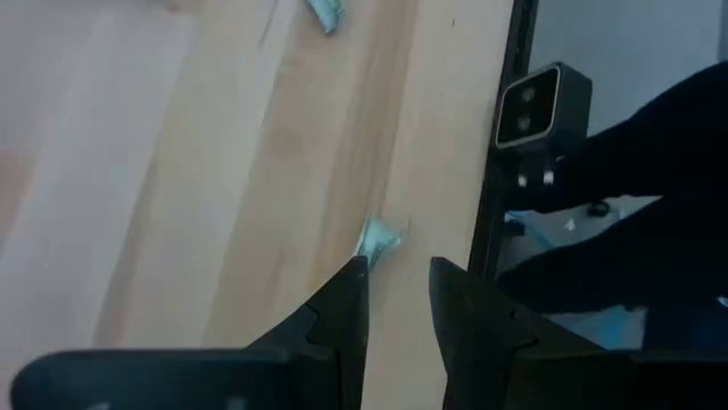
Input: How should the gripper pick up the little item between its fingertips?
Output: Close the jaws gently around it.
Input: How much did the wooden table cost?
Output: I can't tell the table's price from a photo.
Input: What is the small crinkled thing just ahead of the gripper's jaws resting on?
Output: It is resting on the wooden surface.
Input: Give me the fingertip distance to the point at pixel (379,240). A rough figure will do.
Output: Something like 4 inches.
